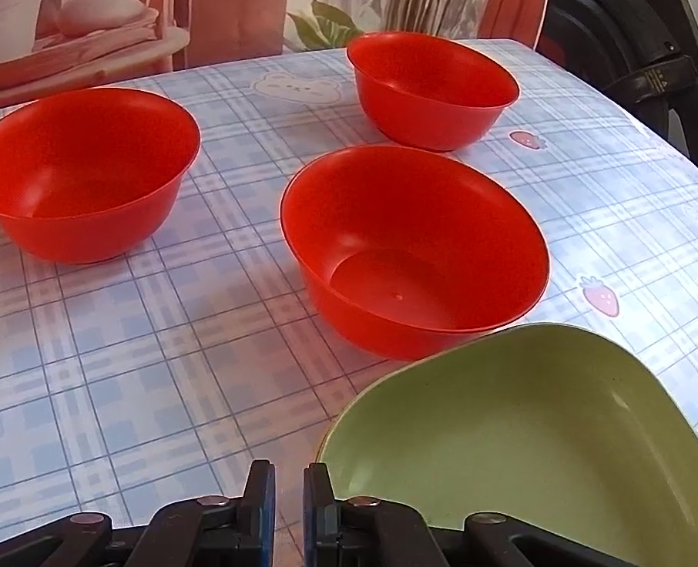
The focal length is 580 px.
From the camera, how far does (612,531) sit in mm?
173

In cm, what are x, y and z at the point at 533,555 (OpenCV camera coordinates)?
(3.0, 4.1, 7.9)

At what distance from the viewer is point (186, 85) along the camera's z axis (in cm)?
39.6

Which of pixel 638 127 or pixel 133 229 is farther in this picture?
pixel 638 127

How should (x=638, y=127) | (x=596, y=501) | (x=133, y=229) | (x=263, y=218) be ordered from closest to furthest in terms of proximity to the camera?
1. (x=596, y=501)
2. (x=133, y=229)
3. (x=263, y=218)
4. (x=638, y=127)

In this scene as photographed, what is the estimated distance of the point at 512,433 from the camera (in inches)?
7.54

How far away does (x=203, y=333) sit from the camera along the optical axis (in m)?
0.24

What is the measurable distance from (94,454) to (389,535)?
144 mm

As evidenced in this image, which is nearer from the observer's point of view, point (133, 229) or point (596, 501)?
point (596, 501)

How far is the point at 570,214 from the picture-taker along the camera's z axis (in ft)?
1.16

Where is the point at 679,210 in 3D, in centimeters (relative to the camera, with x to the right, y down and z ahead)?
(25.8, -6.1, 39.3)

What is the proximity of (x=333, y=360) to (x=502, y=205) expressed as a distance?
0.11 meters

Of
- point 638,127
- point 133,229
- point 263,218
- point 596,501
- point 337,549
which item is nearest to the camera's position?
point 337,549

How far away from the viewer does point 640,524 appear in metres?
0.17

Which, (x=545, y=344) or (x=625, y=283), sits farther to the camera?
(x=625, y=283)

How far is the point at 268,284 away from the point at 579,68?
30.32 inches

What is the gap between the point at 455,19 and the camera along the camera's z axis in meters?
0.70

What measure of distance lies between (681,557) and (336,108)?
342mm

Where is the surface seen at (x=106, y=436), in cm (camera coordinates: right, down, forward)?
(-9.1, 5.7, 19.8)

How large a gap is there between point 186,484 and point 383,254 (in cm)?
14.7

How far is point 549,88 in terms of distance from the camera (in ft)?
1.64

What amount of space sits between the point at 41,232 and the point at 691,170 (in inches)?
20.17

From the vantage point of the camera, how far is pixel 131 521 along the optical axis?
177mm
